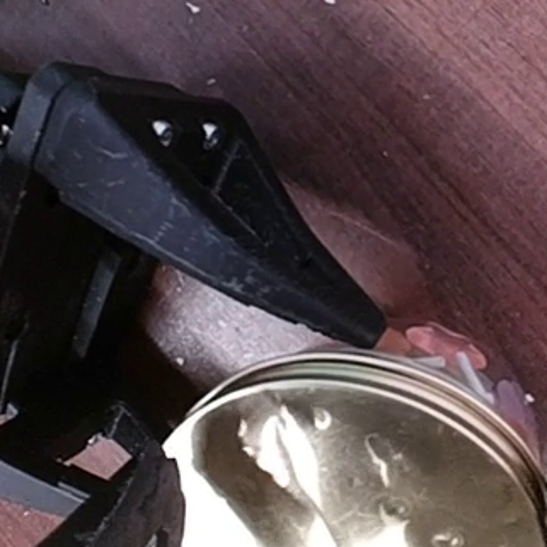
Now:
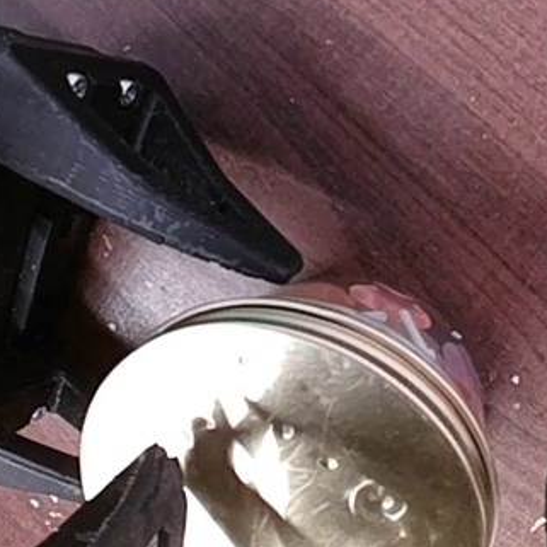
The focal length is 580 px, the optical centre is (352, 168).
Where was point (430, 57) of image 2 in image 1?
[528, 122]
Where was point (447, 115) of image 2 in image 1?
[541, 182]
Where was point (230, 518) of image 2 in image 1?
moved
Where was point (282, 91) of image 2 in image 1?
[375, 143]
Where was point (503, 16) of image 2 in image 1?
out of view
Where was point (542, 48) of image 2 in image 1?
out of view
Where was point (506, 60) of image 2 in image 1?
out of view
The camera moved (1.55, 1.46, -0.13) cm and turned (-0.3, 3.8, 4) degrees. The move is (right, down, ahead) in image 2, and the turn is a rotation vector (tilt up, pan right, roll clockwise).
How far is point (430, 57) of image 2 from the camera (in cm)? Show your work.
In image 1: (528, 122)
Lens distortion: too large to triangulate
Estimated depth ≈ 15.8 cm
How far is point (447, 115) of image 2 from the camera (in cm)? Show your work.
In image 1: (541, 182)
Lens distortion: too large to triangulate
Estimated depth ≈ 15.7 cm
